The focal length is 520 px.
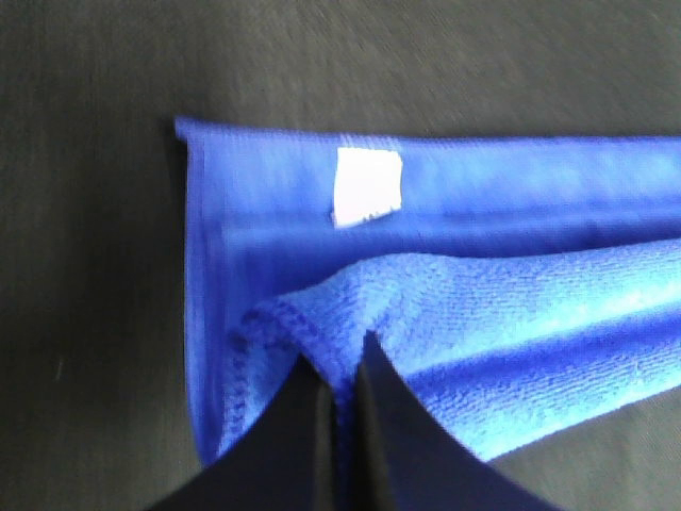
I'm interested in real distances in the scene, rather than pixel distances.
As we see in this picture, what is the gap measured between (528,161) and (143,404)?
0.178m

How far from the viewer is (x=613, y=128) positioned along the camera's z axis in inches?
10.21

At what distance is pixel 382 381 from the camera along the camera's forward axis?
0.093m

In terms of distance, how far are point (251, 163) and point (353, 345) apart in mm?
88

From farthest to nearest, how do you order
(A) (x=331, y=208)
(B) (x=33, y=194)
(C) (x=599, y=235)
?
(C) (x=599, y=235)
(A) (x=331, y=208)
(B) (x=33, y=194)

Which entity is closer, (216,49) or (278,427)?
(278,427)

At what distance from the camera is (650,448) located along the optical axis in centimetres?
28.7

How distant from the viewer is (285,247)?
175mm

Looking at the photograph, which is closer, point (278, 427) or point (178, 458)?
point (278, 427)

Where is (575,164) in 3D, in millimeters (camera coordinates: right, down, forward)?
(107, -31, 240)

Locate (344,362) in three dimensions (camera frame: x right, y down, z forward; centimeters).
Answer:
(0.1, 2.5, 10.0)

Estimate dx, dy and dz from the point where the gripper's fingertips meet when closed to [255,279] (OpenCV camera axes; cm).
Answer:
(-2.7, -1.7, 4.8)

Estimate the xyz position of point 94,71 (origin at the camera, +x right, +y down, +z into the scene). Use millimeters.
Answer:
(-73, -48, 157)

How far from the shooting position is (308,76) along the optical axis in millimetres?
188

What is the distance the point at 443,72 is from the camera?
0.214m

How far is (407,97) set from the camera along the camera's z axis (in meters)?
0.207

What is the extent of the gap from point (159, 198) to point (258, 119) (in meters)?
0.042

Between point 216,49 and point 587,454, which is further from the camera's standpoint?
point 587,454

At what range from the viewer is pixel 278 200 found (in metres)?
0.178

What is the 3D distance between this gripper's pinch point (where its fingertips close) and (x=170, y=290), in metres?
0.074

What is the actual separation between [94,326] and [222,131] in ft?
0.237

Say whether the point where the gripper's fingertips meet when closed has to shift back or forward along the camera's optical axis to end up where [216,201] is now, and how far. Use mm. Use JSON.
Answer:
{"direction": "forward", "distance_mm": 49}

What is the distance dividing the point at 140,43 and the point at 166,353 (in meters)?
0.098

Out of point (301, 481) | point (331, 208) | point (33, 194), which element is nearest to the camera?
point (301, 481)

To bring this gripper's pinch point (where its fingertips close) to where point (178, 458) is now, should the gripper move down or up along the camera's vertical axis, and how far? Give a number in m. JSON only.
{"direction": "down", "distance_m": 0.042}

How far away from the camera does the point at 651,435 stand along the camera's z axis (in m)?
0.287

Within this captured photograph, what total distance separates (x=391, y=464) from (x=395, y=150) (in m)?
0.147
